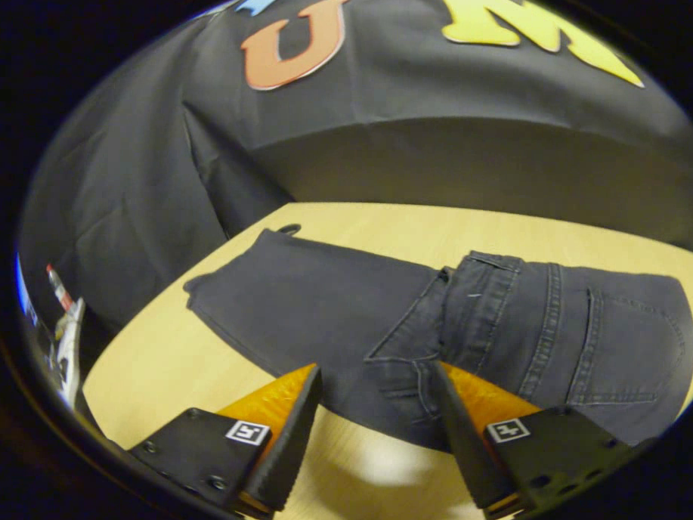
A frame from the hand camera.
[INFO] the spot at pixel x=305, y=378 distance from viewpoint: 12.3 cm
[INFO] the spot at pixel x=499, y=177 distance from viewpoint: 30.7 cm
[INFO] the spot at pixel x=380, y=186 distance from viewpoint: 45.2 cm
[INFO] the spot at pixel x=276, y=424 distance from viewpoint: 7.4 cm
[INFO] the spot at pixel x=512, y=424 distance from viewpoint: 5.2 cm
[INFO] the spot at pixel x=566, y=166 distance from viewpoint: 21.6 cm
